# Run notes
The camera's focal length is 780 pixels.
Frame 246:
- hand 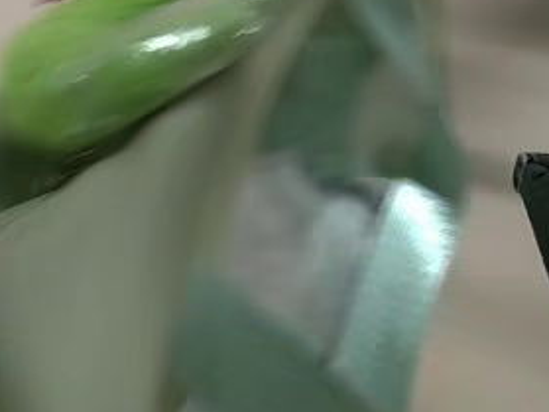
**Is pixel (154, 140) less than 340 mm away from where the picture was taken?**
yes

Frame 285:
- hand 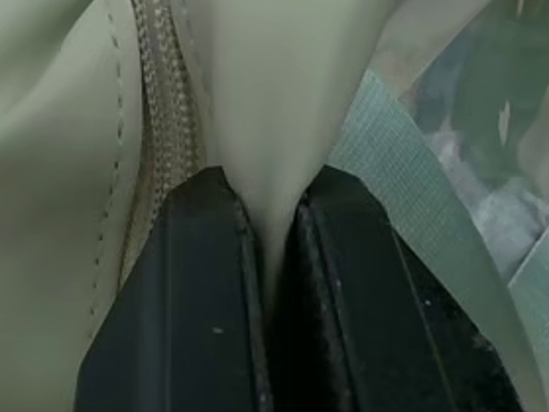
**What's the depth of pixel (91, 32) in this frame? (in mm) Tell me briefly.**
Its depth is about 104 mm.

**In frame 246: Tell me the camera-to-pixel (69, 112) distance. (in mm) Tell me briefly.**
Looks like 135 mm.

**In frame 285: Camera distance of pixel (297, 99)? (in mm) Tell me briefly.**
Roughly 90 mm from the viewpoint.

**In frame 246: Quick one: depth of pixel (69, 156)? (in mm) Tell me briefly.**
Roughly 141 mm from the viewpoint.

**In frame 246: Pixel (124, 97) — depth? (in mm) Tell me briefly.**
137 mm from the camera.

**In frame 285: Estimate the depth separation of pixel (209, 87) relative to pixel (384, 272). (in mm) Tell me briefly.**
Pixel (209, 87) is 28 mm farther back.

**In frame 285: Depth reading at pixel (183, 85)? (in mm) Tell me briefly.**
Around 101 mm.

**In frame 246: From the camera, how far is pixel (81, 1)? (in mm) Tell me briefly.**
It's 156 mm away.

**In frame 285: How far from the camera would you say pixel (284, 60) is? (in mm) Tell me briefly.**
Close to 93 mm.

